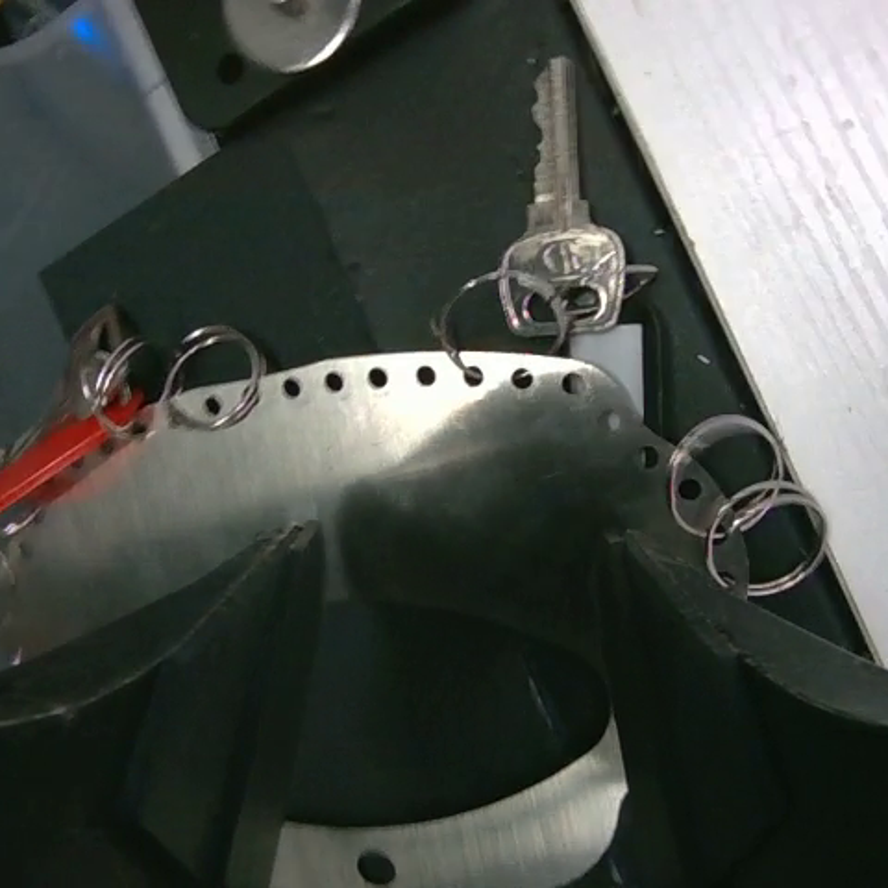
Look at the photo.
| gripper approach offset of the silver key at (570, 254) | 4.2 cm |
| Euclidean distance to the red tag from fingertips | 9.3 cm |
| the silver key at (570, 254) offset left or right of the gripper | right 2.1 cm |
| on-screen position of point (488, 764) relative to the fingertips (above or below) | below |
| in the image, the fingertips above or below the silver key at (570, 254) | below |
